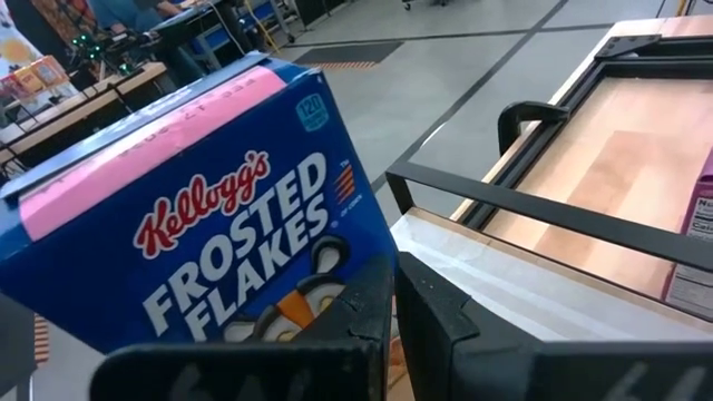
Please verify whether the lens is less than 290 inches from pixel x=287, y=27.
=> yes
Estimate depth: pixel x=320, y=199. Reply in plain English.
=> It's 3.8 inches away.
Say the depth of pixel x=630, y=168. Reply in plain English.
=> Estimated at 14.4 inches.
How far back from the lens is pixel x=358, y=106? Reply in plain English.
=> 109.1 inches from the camera.
